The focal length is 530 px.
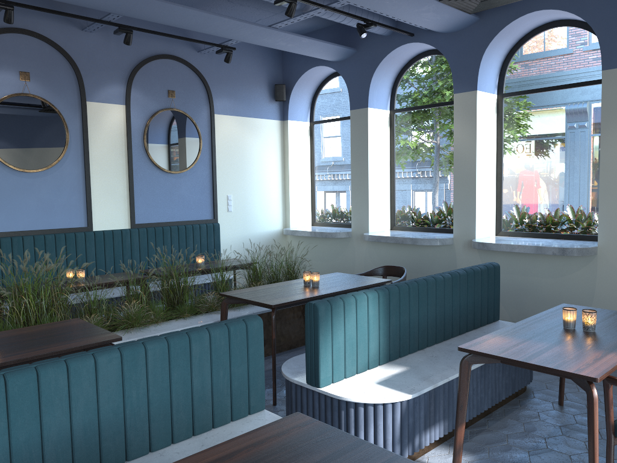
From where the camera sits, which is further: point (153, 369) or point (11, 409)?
point (153, 369)

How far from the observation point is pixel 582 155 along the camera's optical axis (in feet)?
18.8

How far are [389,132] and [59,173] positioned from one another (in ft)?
14.1

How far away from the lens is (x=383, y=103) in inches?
290

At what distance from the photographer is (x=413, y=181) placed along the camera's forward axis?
7.31 m

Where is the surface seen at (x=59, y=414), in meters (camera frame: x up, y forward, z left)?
(-0.71, 2.09, 0.97)

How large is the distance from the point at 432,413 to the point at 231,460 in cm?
182

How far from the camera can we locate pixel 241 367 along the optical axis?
8.84 ft

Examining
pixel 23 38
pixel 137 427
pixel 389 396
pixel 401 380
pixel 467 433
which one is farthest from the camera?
pixel 23 38

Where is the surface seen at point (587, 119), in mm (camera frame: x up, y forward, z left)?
(1185, 5667, -2955)

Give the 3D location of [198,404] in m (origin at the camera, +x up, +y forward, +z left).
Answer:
(-0.82, 2.53, 0.52)

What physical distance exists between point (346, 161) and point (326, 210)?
0.87 metres

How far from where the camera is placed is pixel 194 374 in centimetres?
251

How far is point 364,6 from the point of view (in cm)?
531

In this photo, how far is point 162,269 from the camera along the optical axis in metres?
4.81

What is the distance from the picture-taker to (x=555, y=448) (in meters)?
3.27

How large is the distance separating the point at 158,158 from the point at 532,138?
458 cm

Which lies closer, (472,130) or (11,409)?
(11,409)

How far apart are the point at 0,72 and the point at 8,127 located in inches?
22.8

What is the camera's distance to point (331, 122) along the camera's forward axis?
27.3 ft

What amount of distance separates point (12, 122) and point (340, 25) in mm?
4334

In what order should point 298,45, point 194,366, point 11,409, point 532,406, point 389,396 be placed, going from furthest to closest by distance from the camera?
point 298,45 → point 532,406 → point 389,396 → point 194,366 → point 11,409

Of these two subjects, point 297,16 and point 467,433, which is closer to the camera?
point 467,433
